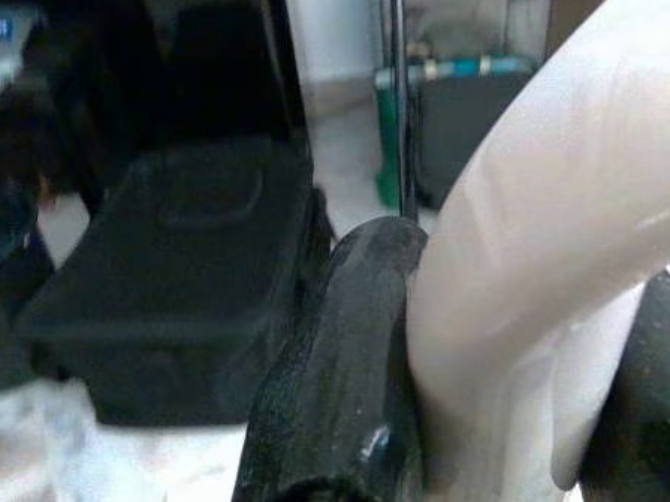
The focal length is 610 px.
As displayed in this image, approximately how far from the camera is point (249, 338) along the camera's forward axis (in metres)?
0.80

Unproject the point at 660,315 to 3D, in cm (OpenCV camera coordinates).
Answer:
(3.5, 0.7, 6.2)

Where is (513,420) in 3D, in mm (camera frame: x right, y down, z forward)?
(18, 17, 59)

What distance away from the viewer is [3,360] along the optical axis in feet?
3.23

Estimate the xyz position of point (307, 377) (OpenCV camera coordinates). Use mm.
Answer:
(-2, 12, 58)

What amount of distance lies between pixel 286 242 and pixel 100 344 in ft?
0.91

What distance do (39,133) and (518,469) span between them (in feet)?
3.43

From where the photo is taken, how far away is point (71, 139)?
98.4cm

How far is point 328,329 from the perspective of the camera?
6.2cm

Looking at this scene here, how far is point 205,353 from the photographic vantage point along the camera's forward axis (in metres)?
0.82

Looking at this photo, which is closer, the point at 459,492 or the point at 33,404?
the point at 459,492

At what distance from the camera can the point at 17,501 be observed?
894mm

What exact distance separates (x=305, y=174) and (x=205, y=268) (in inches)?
9.67

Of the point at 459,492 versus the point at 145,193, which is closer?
the point at 459,492

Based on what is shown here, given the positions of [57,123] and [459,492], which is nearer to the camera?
[459,492]

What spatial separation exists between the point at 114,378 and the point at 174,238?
212 mm

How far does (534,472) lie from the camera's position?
65 mm

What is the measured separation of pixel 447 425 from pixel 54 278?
2.993ft

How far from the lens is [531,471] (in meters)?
0.07

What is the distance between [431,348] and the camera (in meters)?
0.06

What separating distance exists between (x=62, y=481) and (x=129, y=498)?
0.357ft
